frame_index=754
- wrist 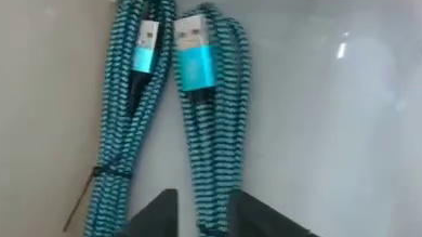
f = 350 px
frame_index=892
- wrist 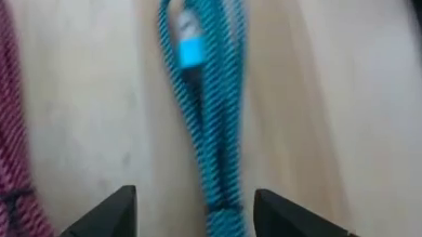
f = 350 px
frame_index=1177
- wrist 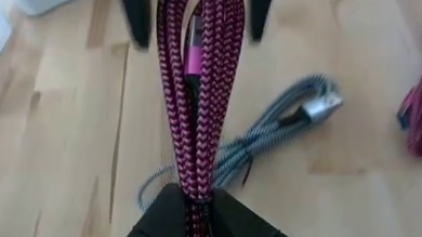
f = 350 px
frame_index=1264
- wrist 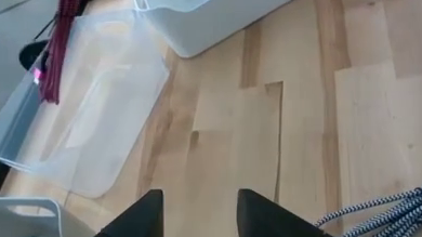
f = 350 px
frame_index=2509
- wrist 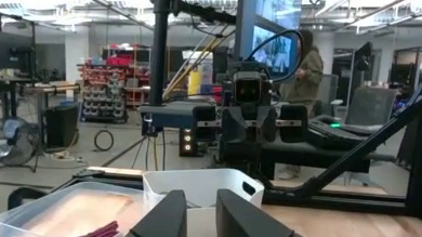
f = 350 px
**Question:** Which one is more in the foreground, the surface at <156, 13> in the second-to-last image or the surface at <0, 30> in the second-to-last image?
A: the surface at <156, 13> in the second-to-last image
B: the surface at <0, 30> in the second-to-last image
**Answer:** A

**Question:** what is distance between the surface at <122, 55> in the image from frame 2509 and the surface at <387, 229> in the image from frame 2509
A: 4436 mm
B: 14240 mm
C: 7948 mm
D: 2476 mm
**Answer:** A

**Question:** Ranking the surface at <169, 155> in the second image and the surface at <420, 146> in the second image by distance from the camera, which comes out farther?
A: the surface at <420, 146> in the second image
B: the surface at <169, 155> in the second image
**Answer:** A

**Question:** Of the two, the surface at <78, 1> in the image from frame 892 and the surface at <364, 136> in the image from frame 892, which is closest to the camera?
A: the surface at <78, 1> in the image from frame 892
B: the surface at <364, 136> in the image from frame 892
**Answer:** A

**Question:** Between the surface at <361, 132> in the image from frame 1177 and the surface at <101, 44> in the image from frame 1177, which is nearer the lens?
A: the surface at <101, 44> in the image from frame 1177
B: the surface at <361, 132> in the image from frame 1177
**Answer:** B

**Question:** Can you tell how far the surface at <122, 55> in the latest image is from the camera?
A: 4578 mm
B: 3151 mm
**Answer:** A

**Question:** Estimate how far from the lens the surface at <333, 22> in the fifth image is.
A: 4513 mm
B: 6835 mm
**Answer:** A

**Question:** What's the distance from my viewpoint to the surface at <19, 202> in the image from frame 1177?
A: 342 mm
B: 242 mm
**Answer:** B

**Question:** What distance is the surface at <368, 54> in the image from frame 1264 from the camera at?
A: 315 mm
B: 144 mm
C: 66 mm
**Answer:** A

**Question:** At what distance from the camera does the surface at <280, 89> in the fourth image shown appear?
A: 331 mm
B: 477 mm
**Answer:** A

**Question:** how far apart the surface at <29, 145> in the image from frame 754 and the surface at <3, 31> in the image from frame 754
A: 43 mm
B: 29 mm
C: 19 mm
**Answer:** A

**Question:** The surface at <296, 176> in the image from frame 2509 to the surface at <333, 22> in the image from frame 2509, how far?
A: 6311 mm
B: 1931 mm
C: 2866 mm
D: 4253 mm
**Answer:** D

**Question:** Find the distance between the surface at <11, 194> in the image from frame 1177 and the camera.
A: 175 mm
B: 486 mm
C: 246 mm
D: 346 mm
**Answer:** C

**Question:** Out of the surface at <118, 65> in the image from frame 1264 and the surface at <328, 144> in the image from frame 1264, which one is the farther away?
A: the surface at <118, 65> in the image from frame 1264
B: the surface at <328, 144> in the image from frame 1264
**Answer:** A

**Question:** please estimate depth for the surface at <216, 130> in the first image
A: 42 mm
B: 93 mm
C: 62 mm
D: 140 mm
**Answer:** D

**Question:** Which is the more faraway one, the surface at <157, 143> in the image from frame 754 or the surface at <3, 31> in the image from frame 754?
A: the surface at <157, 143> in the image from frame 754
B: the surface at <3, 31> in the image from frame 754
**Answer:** A

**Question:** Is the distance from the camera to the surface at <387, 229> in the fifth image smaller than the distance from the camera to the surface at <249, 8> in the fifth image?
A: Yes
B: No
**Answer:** A

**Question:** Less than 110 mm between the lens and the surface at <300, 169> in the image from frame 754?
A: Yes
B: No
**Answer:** B

